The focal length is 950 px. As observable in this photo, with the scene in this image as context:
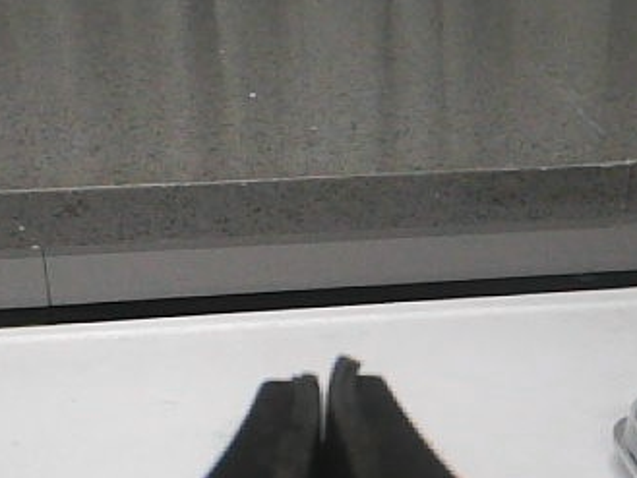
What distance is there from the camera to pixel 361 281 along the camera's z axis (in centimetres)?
63.1

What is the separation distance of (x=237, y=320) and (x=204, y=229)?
6.7cm

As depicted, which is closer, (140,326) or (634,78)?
(140,326)

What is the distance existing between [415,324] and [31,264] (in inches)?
9.66

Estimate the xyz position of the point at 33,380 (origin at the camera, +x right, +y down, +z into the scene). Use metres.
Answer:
(-0.166, 0.083, 0.559)

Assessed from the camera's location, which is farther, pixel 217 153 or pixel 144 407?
pixel 217 153

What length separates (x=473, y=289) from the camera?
2.121ft

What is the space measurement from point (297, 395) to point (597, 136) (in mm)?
564

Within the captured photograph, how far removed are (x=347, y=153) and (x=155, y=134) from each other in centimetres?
13.5

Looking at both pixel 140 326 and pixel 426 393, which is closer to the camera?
pixel 426 393

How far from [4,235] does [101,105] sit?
158 millimetres

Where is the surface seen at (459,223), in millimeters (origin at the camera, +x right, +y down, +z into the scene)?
(90, -10, 606)

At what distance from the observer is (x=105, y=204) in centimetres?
57.4

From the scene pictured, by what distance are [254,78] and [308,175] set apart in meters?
0.197

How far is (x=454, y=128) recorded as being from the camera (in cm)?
65.2

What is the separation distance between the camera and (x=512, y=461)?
498mm

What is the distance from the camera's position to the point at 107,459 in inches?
19.66

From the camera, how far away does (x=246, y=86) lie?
0.738 meters

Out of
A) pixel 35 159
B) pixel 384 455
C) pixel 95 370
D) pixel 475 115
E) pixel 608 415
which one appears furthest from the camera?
pixel 475 115

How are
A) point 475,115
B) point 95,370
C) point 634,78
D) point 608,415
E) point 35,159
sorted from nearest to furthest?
1. point 608,415
2. point 95,370
3. point 35,159
4. point 475,115
5. point 634,78

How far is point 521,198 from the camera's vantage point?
603mm

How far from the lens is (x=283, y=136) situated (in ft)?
2.105

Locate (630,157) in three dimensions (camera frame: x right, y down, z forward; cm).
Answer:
(19.9, -5.2, 60.7)
